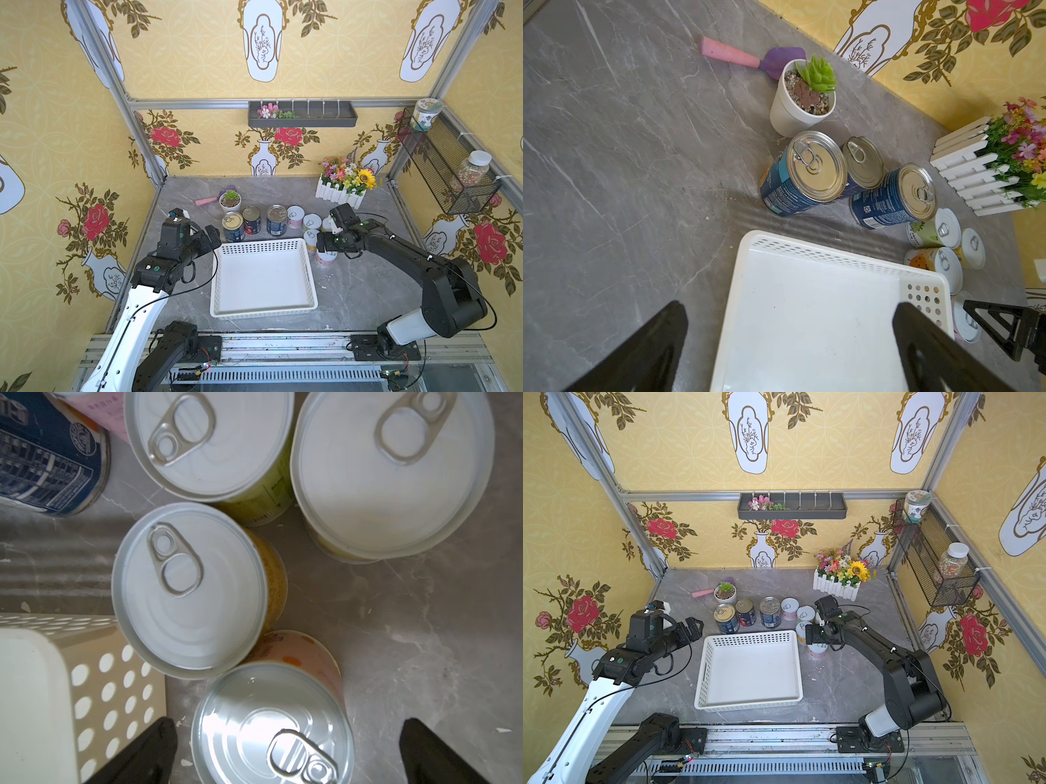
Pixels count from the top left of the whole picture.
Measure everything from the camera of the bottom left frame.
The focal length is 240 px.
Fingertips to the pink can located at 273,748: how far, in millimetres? 22 mm away.
